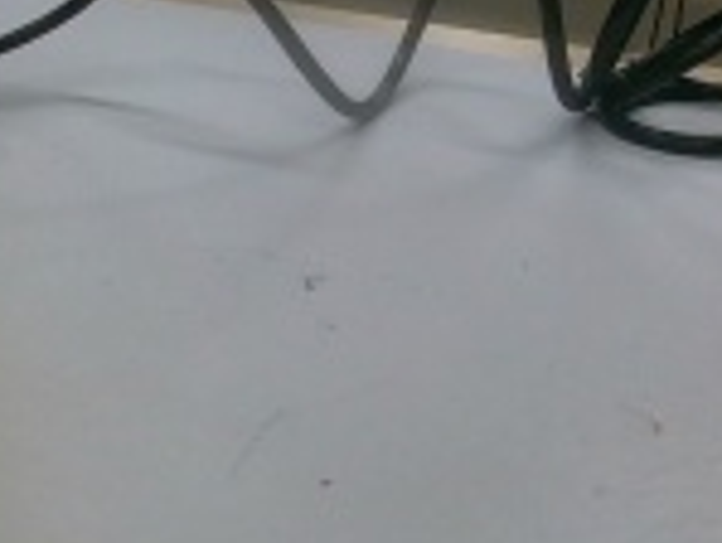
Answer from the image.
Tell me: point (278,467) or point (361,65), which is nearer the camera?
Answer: point (278,467)
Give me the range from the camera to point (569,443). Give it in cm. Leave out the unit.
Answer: 23.9
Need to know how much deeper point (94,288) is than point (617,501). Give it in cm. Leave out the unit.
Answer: 7.1
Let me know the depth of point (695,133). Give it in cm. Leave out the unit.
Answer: 38.5
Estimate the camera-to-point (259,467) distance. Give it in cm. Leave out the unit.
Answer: 22.9
